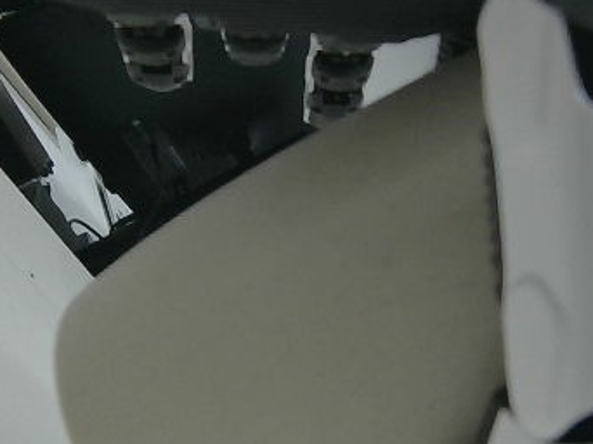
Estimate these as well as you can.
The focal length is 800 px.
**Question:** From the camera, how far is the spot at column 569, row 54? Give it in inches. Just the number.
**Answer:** 2.9

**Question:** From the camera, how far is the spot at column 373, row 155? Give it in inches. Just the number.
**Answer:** 4.4

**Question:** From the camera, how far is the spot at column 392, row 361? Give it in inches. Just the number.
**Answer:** 4.4

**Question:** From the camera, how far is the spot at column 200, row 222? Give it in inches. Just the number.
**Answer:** 4.9

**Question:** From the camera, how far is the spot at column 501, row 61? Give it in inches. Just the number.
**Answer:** 3.2

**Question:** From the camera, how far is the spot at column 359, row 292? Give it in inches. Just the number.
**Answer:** 4.3

